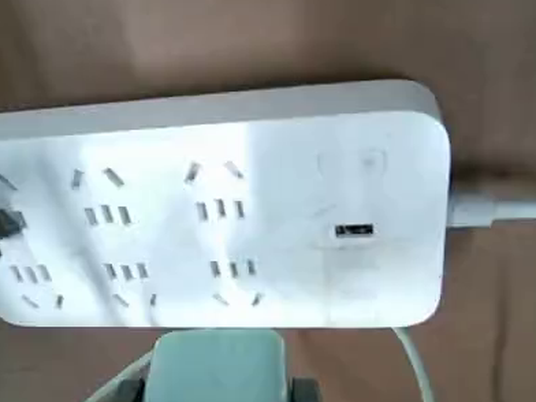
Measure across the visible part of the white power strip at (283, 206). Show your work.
Actual span ≈ 15.3 cm
Opposite edges: (3, 213), (445, 202)
Apparent span = √((445 - 3)² + (213 - 202)²) = 442 px
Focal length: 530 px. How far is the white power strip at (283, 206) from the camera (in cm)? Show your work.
Distance from the camera = focal length · actual span / apparent span = 530 · 15.3 / 442 = 18.3 cm
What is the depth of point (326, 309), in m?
0.20
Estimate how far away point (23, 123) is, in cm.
18.5
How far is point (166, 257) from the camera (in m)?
0.19
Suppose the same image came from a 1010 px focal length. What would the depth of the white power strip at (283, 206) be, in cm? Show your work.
Distance from the camera = focal length · actual span / apparent span = 1010 · 15.3 / 442 = 35.0 cm
